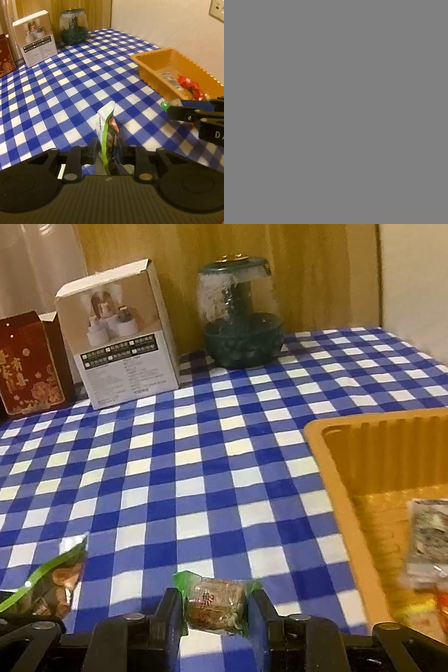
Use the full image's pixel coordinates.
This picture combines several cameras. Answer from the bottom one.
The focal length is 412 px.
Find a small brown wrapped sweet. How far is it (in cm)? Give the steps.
Location: (216, 602)
Edges: (208, 631), (216, 578)
Apparent span = √((216 - 208)² + (631 - 578)²) = 54 px
True span ≈ 2.0 cm
Distance from the camera = focal length × true span / apparent span = 412 × 2.0 / 54 = 15.3 cm
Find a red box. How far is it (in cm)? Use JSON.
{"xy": [24, 368], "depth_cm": 55.3}
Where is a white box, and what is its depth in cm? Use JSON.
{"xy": [128, 342], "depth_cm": 52.2}
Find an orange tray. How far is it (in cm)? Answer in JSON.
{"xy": [330, 461], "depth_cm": 27.4}
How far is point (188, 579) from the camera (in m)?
0.150
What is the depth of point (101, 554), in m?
0.338
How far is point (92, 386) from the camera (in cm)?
55.7
